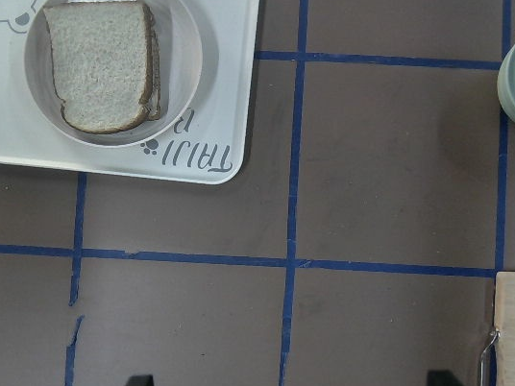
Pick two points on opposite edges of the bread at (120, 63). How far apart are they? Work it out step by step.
True span ≈ 11.1 cm
Opposite edges: (53, 73), (157, 58)
Span in the image = √((157 − 53)² + (73 − 58)²) = 105 px
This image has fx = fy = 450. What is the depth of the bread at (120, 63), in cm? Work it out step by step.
Depth = focal length × true span / span in the image = 450 × 11.1 / 105 = 47.6 cm
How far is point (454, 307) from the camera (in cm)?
50.4
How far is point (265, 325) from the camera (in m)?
0.51
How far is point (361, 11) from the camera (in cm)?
51.3
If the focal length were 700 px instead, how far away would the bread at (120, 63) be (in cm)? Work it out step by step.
Depth = focal length × true span / span in the image = 700 × 11.1 / 105 = 74.0 cm
